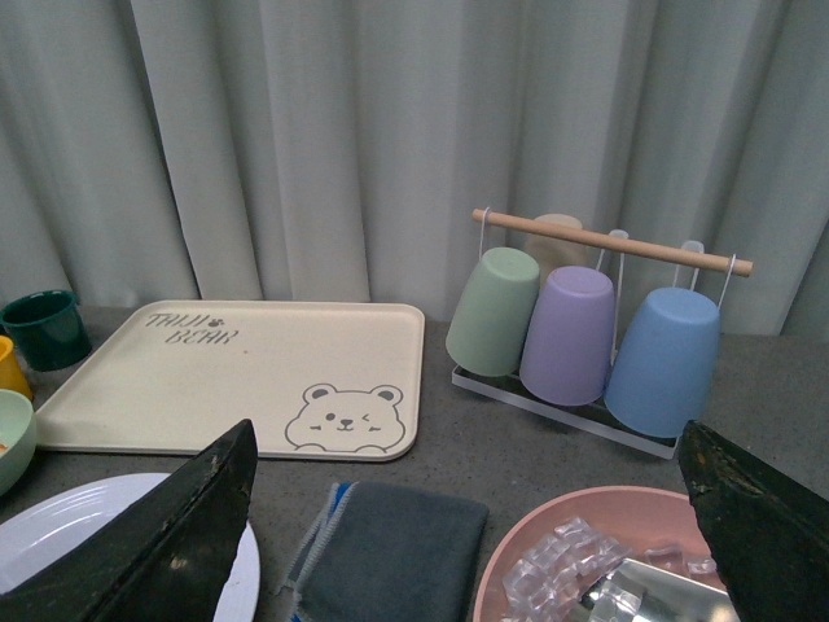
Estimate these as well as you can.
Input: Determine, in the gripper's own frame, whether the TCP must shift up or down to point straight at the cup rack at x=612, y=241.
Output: Down.
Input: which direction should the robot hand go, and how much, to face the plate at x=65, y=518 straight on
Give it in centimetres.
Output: Left: 29 cm / down: 27 cm.
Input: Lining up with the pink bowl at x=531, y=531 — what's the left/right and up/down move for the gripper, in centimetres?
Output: Right: 6 cm / down: 19 cm.
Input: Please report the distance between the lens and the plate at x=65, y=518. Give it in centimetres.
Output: Around 41 cm.
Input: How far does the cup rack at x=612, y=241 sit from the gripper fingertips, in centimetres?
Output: Around 44 cm.
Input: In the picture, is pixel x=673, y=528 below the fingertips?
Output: Yes.
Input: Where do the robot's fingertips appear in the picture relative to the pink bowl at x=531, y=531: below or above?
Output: Above.
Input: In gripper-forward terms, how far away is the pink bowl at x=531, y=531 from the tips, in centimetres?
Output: Around 12 cm.
